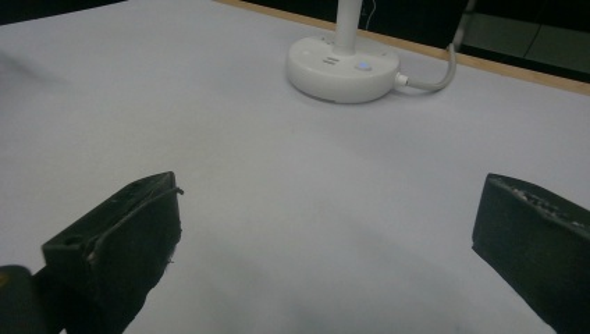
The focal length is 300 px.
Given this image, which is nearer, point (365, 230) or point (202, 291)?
point (202, 291)

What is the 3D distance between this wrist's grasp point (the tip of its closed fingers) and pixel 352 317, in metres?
0.076

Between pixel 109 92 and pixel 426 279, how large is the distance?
1.039 feet

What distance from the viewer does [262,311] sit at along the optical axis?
0.146 m

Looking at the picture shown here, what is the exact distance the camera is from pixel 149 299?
148 millimetres

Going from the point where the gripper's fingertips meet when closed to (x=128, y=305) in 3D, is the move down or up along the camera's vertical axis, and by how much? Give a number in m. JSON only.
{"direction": "down", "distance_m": 0.023}

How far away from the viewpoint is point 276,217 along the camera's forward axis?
0.188 metres

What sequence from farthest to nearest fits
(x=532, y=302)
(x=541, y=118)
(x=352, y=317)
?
1. (x=541, y=118)
2. (x=352, y=317)
3. (x=532, y=302)

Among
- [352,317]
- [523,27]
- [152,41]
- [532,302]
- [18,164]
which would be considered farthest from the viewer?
[523,27]

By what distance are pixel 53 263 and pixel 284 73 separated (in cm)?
31.3

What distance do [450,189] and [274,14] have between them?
0.485 meters

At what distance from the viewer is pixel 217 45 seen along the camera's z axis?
15.70 inches

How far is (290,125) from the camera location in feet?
0.864

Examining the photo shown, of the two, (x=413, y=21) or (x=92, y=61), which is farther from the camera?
(x=413, y=21)

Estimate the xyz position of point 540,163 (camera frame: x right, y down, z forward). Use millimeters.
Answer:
(191, -2, 233)

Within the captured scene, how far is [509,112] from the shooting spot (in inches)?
11.48

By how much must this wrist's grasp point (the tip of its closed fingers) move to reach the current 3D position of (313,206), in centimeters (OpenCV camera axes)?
(0.4, 1.9, 8.3)

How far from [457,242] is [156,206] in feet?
0.555

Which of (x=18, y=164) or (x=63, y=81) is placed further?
(x=63, y=81)

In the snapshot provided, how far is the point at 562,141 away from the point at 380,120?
0.505 ft

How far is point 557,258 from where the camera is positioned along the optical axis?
64 mm

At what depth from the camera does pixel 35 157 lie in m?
0.222

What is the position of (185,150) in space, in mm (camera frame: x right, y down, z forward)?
(-84, -12, 233)

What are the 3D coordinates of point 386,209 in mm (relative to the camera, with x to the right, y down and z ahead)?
(59, 28, 195)

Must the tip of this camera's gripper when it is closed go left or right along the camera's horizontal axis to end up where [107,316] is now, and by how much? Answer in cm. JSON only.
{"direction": "left", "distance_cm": 4.5}

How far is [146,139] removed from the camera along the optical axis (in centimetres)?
24.3

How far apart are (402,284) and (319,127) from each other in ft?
0.482
